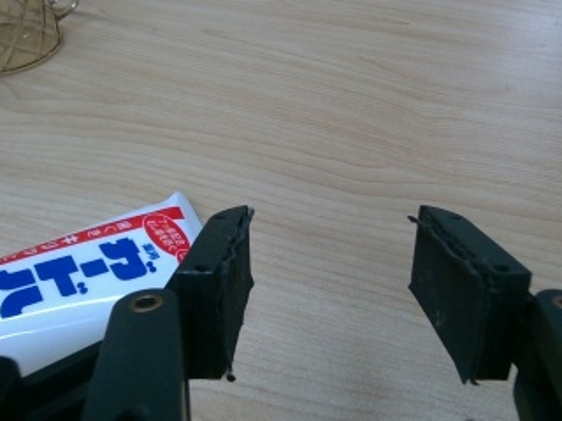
Looking at the point at [304, 134] and the point at [492, 334], what sits nearer the lens is the point at [492, 334].
Measured from the camera, the point at [554, 213] is 17.7 centimeters away.
The point at [222, 44] appears at a camera distance of 27.0 centimeters.
